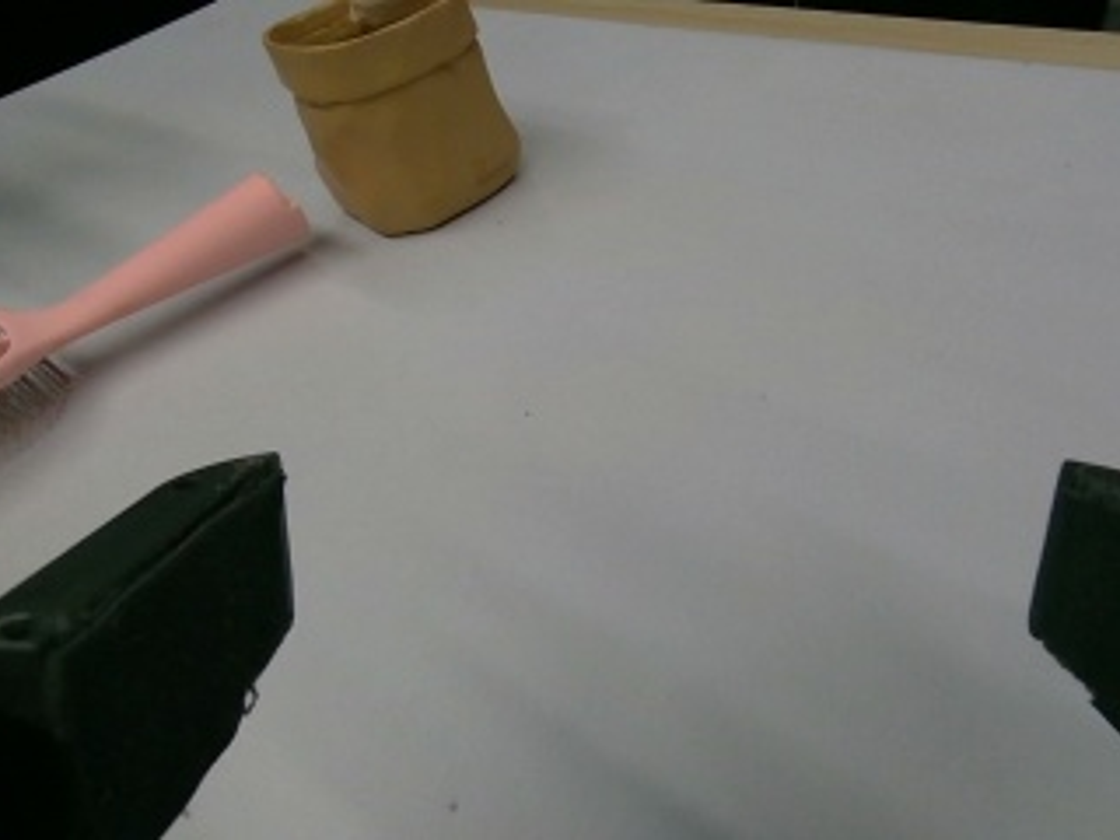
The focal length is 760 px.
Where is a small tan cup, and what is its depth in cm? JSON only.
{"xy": [411, 134], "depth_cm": 28.6}
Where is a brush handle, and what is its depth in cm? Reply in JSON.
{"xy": [246, 225], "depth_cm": 29.0}
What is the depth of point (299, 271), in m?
0.309
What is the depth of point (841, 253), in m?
0.260
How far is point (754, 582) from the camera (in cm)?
17.8
